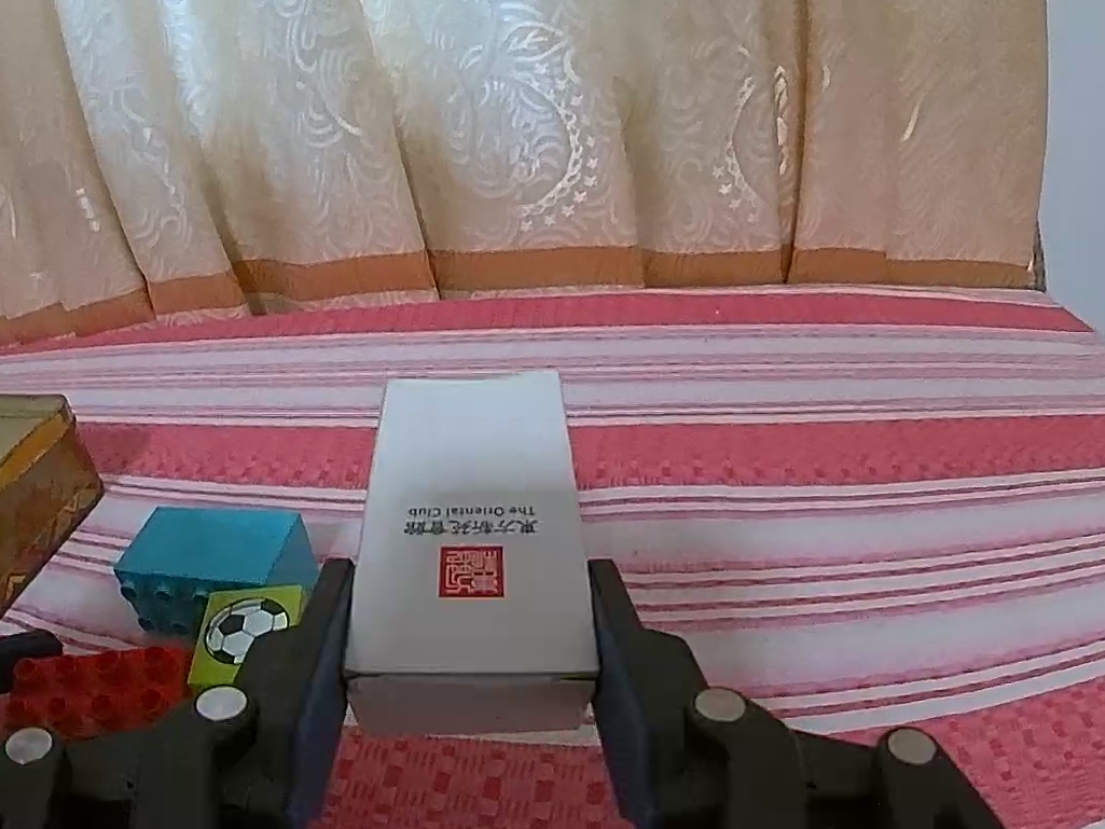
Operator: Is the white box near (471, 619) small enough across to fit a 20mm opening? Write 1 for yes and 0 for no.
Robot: 0
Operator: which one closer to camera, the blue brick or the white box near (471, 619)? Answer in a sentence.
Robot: Of the white box near (471, 619) and the blue brick, the one nearer the lens is the white box.
